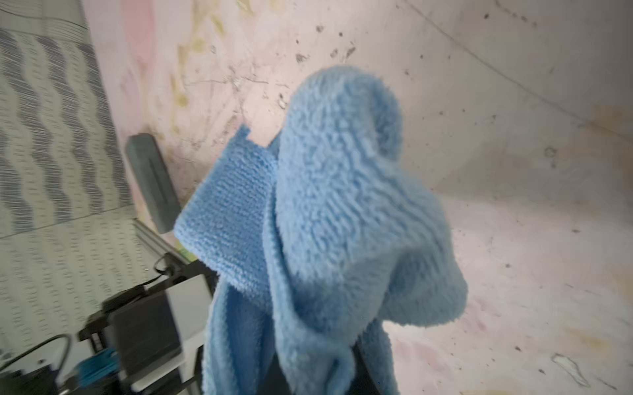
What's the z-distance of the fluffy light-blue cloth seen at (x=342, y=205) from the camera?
5.6 centimetres
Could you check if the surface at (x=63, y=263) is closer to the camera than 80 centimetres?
yes
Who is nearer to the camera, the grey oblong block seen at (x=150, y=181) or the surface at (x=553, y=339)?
the surface at (x=553, y=339)
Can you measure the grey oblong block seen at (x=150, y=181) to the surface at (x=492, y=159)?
45.2 centimetres
